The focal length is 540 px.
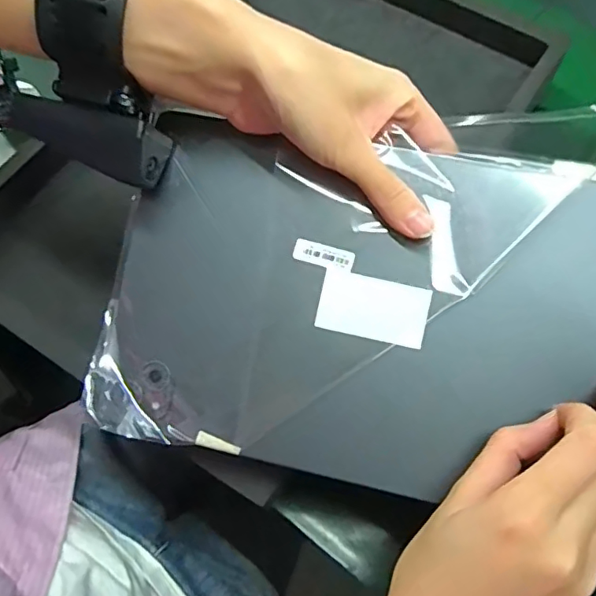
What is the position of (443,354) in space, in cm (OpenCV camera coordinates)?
(7.0, 2.7, 25.7)

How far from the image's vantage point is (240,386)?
275 mm

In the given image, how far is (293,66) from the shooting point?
0.787ft

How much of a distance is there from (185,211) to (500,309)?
0.548ft

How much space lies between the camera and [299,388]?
26.8 centimetres

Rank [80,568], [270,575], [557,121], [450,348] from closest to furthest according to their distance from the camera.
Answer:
1. [557,121]
2. [450,348]
3. [80,568]
4. [270,575]

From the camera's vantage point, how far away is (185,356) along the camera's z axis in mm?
283

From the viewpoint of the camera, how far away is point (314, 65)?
24.4 centimetres

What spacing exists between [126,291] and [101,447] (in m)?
0.286

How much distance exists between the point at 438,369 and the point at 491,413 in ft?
0.105

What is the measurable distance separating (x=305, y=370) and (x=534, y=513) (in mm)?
122

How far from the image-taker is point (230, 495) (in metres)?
0.553

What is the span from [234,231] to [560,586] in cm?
21.4

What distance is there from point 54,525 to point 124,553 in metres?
0.059

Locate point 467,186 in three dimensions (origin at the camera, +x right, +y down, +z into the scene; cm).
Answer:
(8.1, -5.3, 26.2)

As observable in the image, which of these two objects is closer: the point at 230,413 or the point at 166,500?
the point at 230,413

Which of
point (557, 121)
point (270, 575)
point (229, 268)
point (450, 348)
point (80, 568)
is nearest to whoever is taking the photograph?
point (557, 121)

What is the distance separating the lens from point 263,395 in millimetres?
271

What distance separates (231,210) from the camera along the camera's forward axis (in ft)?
0.938

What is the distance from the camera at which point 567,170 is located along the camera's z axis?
0.256m

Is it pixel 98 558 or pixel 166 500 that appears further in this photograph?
pixel 166 500

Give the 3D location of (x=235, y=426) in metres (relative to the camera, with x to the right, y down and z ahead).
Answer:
(-0.032, 0.065, 0.272)

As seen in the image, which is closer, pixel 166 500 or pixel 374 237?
pixel 374 237
